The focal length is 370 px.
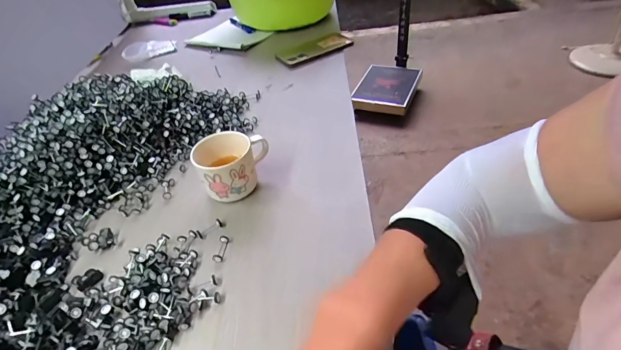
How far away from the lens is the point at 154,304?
1.167 feet

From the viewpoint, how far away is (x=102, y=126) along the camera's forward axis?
50.6 centimetres

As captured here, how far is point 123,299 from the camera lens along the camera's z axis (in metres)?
0.371

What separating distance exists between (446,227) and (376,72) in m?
1.836

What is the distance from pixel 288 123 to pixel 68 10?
2.304 feet

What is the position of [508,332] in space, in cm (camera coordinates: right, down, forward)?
(54.1, 43.1, 101.2)

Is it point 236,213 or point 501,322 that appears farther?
point 501,322

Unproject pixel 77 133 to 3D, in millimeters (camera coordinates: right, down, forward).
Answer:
(-307, -55, 488)

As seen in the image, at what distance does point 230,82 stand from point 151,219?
36.6cm

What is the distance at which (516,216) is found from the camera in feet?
1.065

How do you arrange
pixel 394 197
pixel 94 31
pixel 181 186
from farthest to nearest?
pixel 394 197, pixel 94 31, pixel 181 186

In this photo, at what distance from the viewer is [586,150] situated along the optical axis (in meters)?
0.251

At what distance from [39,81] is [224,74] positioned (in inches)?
26.29

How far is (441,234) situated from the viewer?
30.5cm

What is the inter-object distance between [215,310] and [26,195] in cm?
29.4

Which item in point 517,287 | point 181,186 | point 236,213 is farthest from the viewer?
point 517,287

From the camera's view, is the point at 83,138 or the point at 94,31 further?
the point at 94,31

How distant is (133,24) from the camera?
102.6cm

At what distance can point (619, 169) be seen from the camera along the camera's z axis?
23.1 centimetres

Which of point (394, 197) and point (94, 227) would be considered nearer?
point (94, 227)

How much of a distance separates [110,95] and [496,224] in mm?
531

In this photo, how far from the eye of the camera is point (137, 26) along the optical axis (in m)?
1.026

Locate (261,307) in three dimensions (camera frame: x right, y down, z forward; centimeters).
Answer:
(-4.6, 12.6, 35.1)
